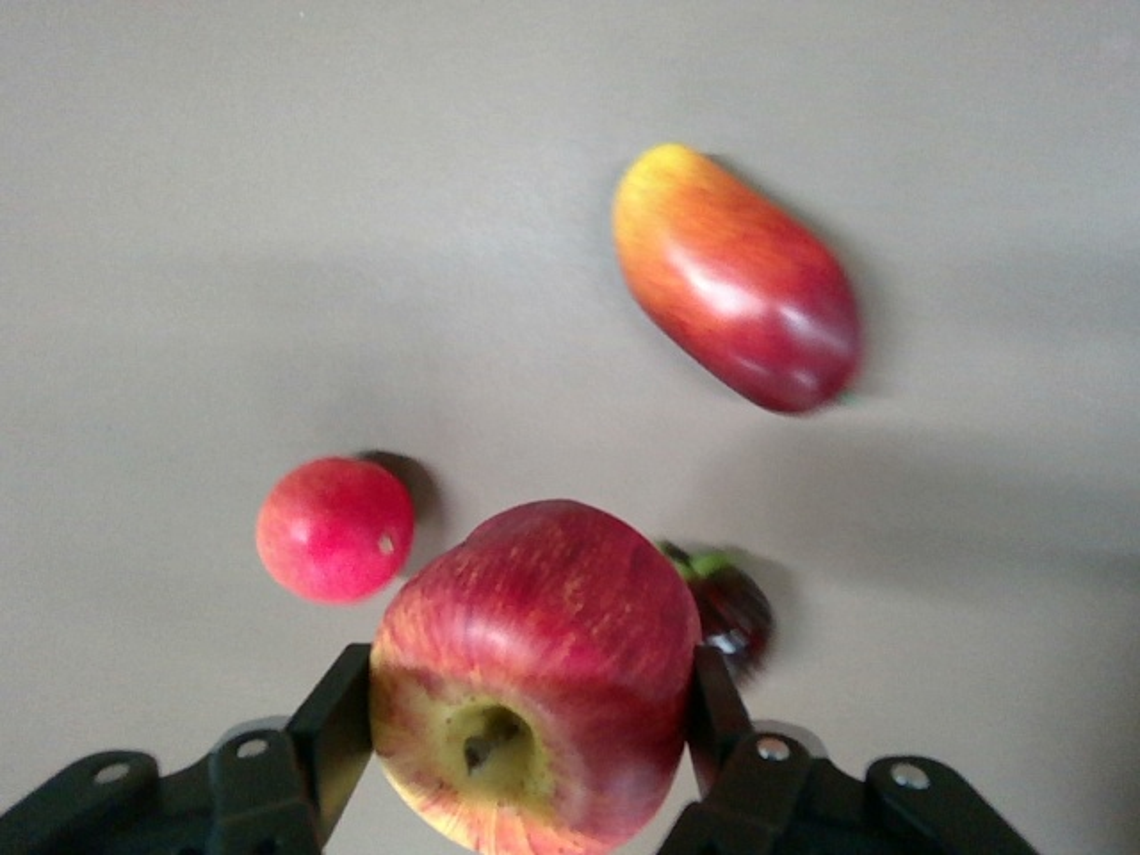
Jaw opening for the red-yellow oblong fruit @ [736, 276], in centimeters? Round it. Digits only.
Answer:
6
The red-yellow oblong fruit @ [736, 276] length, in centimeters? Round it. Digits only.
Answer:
12
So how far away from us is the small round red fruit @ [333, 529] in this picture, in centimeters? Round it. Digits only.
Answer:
33
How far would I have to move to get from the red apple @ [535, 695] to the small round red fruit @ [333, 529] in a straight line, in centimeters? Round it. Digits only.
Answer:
24
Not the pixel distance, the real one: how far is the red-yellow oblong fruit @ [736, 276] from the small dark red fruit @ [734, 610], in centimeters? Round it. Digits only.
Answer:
14
